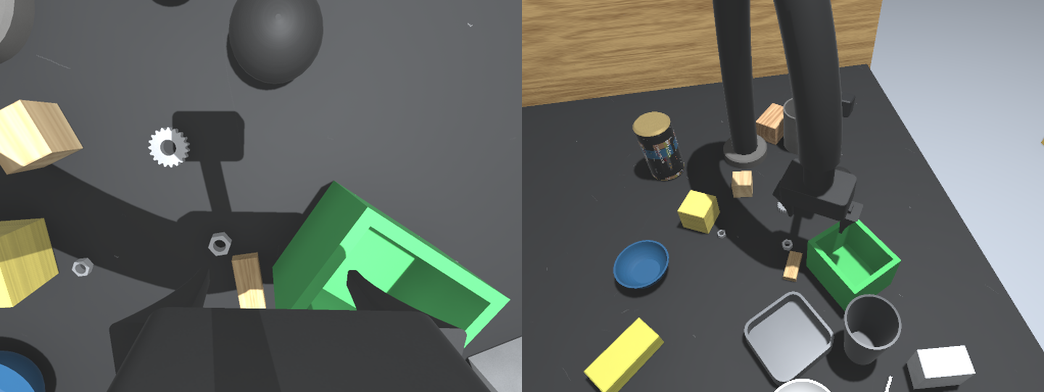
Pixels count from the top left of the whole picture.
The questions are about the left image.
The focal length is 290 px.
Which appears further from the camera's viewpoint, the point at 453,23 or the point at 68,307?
the point at 68,307

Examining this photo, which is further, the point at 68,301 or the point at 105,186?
the point at 68,301

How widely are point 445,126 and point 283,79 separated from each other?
132 mm

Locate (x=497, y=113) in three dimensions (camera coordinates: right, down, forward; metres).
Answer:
(0.175, -0.061, 0.215)

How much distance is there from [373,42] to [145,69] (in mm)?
162

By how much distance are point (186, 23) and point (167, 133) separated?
2.99 inches

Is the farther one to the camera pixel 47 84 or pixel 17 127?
pixel 47 84

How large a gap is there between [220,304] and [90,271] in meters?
0.112

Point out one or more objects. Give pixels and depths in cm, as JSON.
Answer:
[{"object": "nut", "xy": [218, 249], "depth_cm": 23.7}, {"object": "bowl", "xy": [21, 371], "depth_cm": 23.9}, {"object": "block", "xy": [248, 281], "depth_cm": 23.6}, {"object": "ball", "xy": [276, 37], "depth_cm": 15.3}, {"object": "bin", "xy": [377, 265], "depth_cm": 24.2}, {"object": "gear", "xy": [160, 148], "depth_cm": 21.5}]

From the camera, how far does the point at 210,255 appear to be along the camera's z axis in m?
0.243

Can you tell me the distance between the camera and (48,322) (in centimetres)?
25.9

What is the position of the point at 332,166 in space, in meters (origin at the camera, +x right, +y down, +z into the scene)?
(0.055, -0.022, 0.225)

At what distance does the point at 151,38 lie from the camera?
0.667 ft

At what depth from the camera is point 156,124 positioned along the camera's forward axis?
217mm

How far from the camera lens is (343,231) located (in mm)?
164

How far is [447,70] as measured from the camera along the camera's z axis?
8.19 inches

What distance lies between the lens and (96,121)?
0.712 ft

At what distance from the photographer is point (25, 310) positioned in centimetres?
25.6
